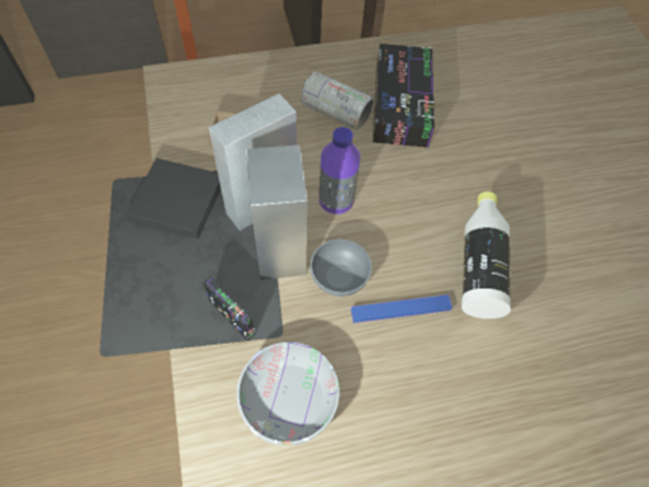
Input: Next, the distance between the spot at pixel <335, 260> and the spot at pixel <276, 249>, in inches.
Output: 5.0 inches
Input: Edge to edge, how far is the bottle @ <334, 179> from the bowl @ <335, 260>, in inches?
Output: 2.8 inches
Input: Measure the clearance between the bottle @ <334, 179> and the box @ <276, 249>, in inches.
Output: 2.1 inches
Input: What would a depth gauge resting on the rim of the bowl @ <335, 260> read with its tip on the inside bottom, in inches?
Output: 1.4 inches
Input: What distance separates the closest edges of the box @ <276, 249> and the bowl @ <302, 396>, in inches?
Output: 4.9 inches
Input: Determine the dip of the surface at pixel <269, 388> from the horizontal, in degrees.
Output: 0°
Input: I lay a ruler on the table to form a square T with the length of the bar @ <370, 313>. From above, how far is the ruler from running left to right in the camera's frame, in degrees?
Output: 78°
